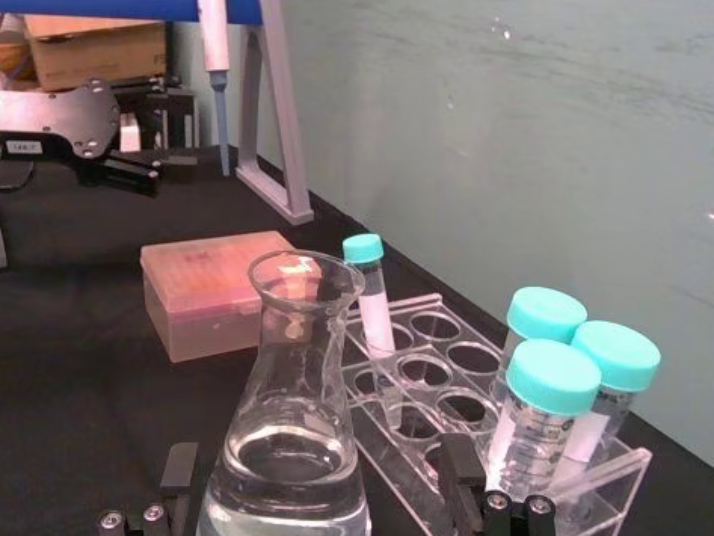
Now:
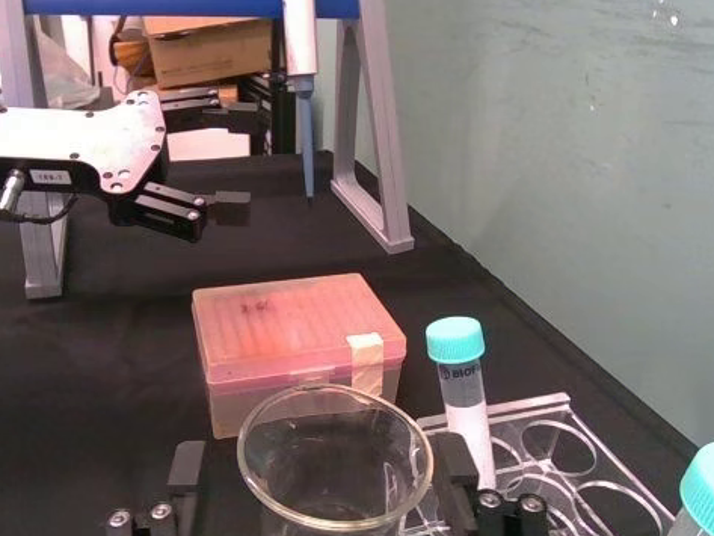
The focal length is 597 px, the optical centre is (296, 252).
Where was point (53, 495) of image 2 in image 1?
[42, 411]
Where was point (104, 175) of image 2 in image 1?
[76, 144]
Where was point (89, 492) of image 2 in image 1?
[74, 406]
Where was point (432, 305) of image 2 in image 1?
hidden
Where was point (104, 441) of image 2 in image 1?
[77, 371]
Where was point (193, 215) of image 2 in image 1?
[153, 174]
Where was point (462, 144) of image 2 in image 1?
[344, 140]
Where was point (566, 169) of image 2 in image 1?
[432, 158]
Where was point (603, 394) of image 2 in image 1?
[466, 314]
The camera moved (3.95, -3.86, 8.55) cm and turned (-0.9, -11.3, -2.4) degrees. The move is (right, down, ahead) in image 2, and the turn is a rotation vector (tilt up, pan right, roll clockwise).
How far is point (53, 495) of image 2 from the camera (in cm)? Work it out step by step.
Same point in image 1: (42, 411)
Lens distortion: small
With the camera's turn undone = (42, 411) rotated by (0.9, 11.3, 2.4) degrees = (167, 384)
Parallax in x = 167 - 53 = 114 px
Pixels from centre = 167 - 296 = -129 px
Depth = (focal length × move right - pixels from centre × move ahead) / parallax = (597 × 3.95 - (-129) × 8.55) / 114 = (2358.15 - (-1102.95)) / 114 = 3461.1 / 114 = 30.4 cm
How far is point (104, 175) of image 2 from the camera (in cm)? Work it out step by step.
Same point in image 1: (76, 144)
Lens distortion: small
With the camera's turn undone = (76, 144) rotated by (0.9, 11.3, 2.4) degrees = (206, 134)
Parallax in x = 206 - 104 = 102 px
Pixels from centre = 206 - 296 = -90 px
Depth = (focal length × move right - pixels from centre × move ahead) / parallax = (597 × 3.95 - (-90) × 8.55) / 102 = (2358.15 - (-769.5)) / 102 = 3127.65 / 102 = 30.7 cm
